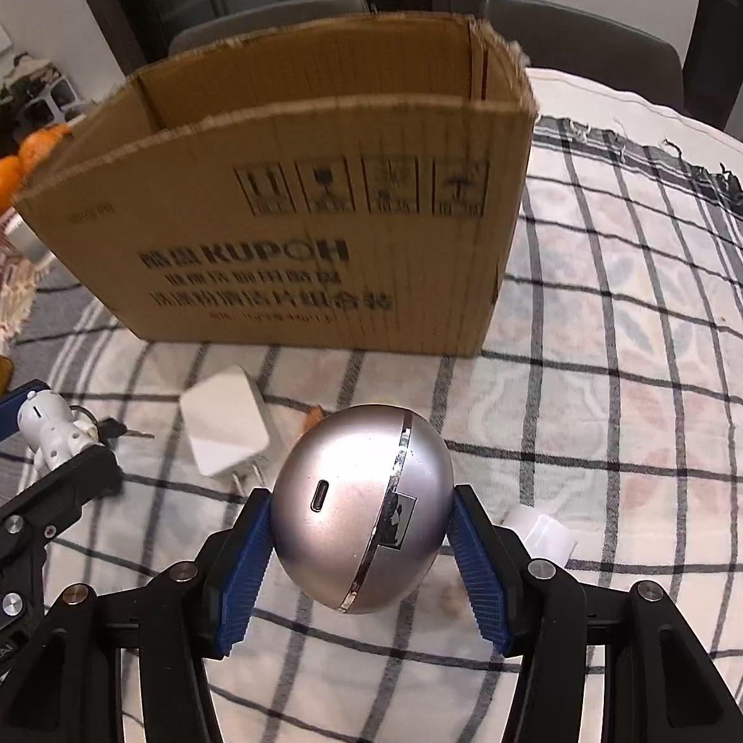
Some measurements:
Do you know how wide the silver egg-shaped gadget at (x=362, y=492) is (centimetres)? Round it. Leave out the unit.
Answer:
5
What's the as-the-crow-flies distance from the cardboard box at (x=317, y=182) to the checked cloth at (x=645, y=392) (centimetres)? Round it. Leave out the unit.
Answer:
22
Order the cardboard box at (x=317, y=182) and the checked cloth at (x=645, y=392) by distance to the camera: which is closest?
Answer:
cardboard box
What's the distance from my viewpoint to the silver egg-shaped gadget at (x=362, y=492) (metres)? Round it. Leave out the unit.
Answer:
0.10
